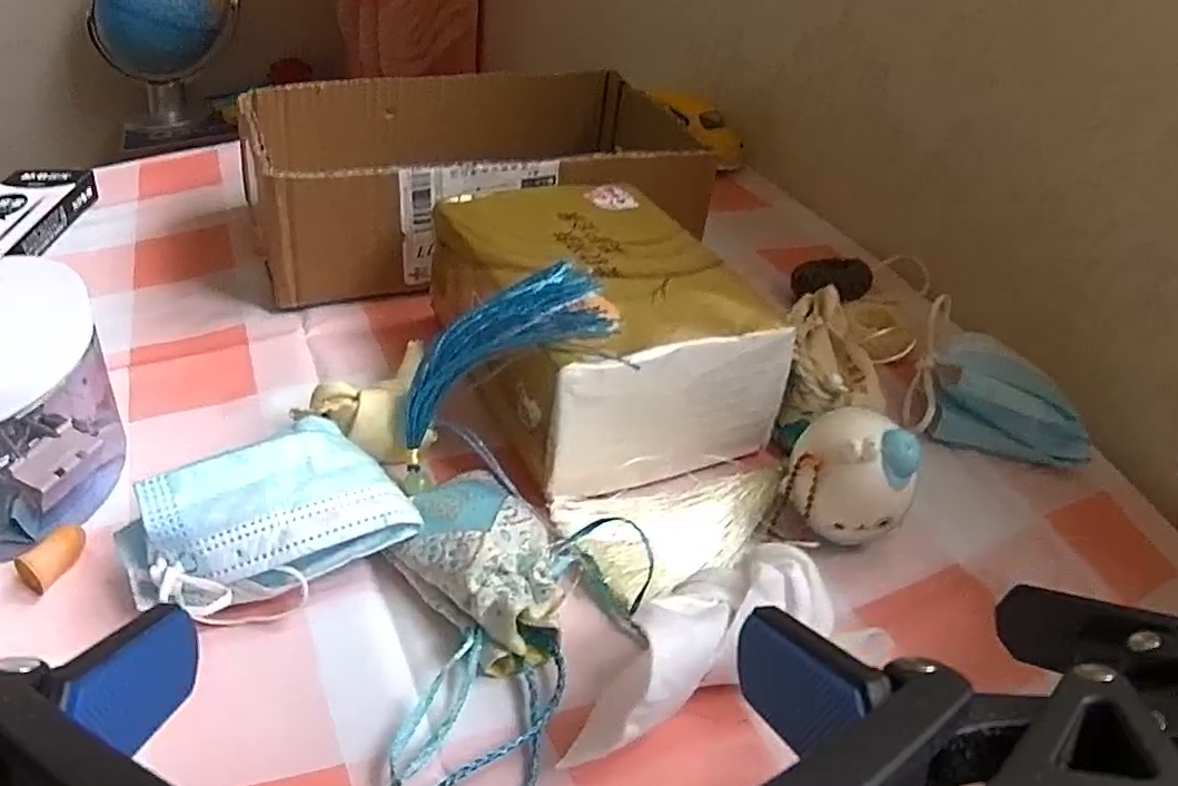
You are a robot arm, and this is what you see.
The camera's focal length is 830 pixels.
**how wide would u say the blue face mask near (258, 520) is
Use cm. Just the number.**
4.7

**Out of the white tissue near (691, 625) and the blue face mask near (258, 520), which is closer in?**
white tissue

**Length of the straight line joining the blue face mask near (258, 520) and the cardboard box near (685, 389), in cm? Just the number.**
14.7

